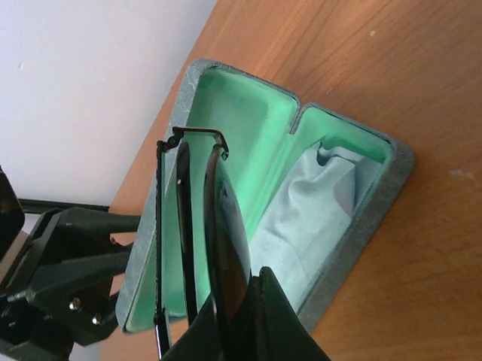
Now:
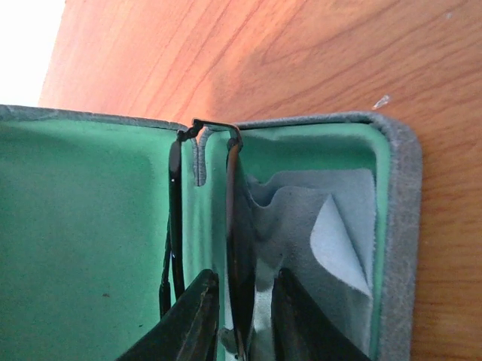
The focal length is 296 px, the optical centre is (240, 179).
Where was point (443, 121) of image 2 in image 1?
[348, 90]
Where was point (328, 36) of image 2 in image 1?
[310, 71]
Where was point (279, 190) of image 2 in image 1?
moved
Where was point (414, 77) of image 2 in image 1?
[339, 78]
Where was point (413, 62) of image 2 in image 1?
[338, 73]
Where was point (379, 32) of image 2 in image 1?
[327, 65]
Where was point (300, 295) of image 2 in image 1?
on the gripper
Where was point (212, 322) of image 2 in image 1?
on the gripper
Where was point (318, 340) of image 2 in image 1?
on the gripper
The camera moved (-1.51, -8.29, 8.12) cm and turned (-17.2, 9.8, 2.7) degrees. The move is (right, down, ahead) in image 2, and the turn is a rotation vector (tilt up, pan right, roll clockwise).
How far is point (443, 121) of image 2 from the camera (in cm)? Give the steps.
Same point in image 1: (348, 90)
Lens distortion: small
Corrected for the turn = (348, 90) rotated by (17.2, -9.8, -2.7) degrees = (298, -17)
Shift in x = 298 − 443 = -145 px
Pixels from centre = 298 − 240 = 58 px
Depth = (focal length × move right − pixels from centre × move ahead) / shift = (296 × (-1.51) − 58 × 8.12) / (-145) = (-446.96 − 470.96) / (-145) = -917.92 / (-145) = 6.3 cm
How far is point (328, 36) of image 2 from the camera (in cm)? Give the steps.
Same point in image 1: (310, 71)
Lens distortion: small
Corrected for the turn = (310, 71) rotated by (17.2, -9.8, -2.7) degrees = (257, -44)
Shift in y = -44 − 36 = -80 px
Pixels from centre = -44 − 179 = -223 px
Depth = (focal length × move down − pixels from centre × move ahead) / shift = (296 × (-8.29) − (-223) × 8.12) / (-80) = (-2453.84 − (-1810.76)) / (-80) = -643.08 / (-80) = 8.0 cm
